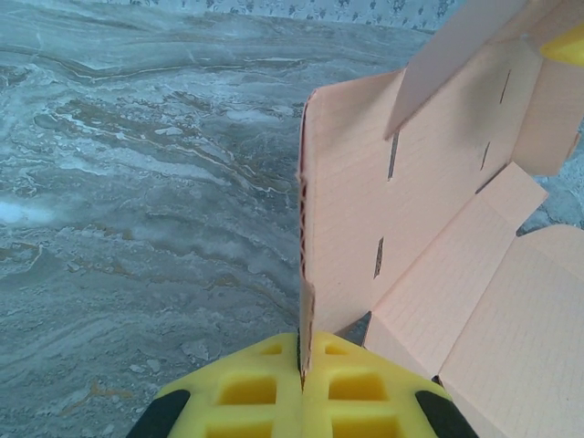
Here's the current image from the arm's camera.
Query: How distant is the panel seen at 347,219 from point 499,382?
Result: Close to 0.118m.
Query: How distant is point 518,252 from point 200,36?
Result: Close to 0.319m.
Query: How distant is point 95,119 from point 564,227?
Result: Close to 0.331m.
